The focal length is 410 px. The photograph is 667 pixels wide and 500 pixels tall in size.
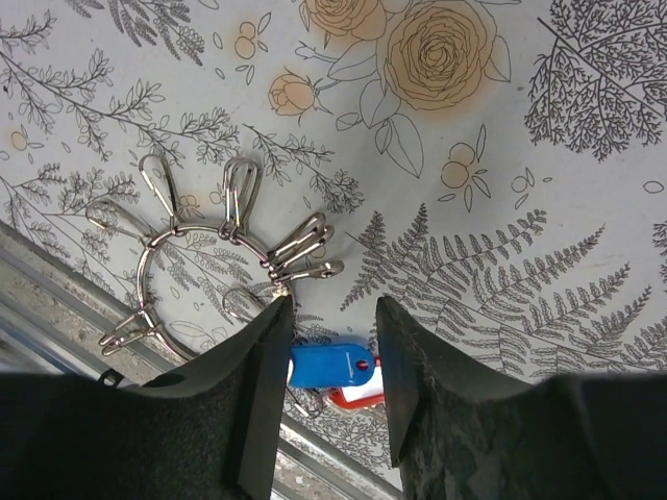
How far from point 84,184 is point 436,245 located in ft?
0.562

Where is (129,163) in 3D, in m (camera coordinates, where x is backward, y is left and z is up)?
(-0.190, 0.097, 0.043)

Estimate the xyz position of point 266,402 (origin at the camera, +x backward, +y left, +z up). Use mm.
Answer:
(-96, 17, -35)

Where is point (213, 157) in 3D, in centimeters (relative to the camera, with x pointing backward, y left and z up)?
(-18.0, 5.5, 4.3)

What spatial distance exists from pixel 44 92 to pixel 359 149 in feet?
0.497

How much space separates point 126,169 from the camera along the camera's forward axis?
192 millimetres

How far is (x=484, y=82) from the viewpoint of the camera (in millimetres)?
146

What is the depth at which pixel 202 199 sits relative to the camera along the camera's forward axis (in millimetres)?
187

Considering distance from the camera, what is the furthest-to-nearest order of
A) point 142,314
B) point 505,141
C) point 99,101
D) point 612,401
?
point 142,314, point 99,101, point 505,141, point 612,401

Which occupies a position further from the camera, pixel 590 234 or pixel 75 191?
pixel 75 191

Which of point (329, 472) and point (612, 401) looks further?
point (329, 472)

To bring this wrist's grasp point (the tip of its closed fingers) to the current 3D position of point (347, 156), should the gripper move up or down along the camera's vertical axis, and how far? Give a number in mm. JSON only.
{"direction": "up", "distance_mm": 58}

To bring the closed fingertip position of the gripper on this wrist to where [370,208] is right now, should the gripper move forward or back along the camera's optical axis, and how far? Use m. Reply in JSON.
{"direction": "forward", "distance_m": 0.022}

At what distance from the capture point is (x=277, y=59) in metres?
0.160

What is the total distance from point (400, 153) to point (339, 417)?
0.135 m

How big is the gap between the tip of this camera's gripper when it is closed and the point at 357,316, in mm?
42

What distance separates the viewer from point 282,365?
12.3 cm

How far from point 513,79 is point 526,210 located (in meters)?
0.048

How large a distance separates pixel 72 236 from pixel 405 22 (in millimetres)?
192

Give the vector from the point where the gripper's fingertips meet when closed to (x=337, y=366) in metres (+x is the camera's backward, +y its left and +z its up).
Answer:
(-0.043, -0.001, -0.034)

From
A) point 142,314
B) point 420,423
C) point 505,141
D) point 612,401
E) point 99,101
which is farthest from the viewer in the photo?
point 142,314

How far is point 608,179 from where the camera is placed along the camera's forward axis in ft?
0.483

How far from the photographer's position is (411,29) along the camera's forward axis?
14.6 centimetres

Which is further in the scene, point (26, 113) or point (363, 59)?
point (26, 113)

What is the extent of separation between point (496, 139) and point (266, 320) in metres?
0.107

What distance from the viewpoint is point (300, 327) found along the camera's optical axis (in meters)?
0.198

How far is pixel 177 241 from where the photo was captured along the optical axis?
0.198 meters
